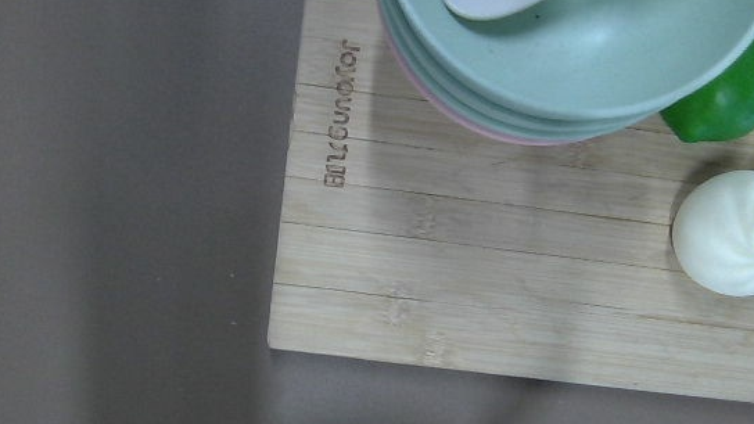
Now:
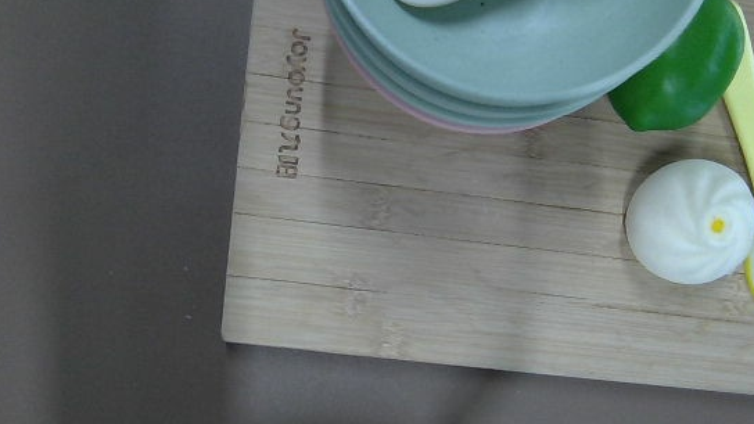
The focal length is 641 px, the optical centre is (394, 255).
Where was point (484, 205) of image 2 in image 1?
[530, 215]
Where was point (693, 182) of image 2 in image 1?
[745, 194]
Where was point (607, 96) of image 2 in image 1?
[656, 107]
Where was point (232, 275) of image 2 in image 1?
[279, 282]
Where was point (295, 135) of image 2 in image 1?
[343, 144]
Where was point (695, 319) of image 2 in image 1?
[741, 331]
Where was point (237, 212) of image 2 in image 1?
[285, 221]
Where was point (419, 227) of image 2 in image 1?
[464, 237]
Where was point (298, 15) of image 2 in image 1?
[348, 26]
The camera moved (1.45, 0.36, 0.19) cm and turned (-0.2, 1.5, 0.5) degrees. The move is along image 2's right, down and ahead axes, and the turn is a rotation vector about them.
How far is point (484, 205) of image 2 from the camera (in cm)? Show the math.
Same point in image 1: (530, 215)
Lens distortion: small
With the camera's turn undone = (530, 215) rotated by (0.2, -1.5, -0.5) degrees = (512, 212)
Disparity in x = 512 - 484 = 28 px
Pixels from centre = 512 - 394 = 118 px
Depth = (focal length * move right - pixels from centre * move ahead) / disparity = (641 * 1.45 - 118 * 0.19) / 28 = (929.45 - 22.42) / 28 = 907.03 / 28 = 32.4 cm
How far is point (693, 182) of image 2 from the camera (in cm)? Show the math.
Same point in image 1: (745, 194)
Lens distortion: small
With the camera's turn undone = (745, 194) rotated by (0.2, -1.5, -0.5) degrees = (723, 190)
Disparity in x = 723 - 693 = 30 px
Pixels from centre = 723 - 394 = 329 px
Depth = (focal length * move right - pixels from centre * move ahead) / disparity = (641 * 1.45 - 329 * 0.19) / 30 = (929.45 - 62.51) / 30 = 866.94 / 30 = 28.9 cm
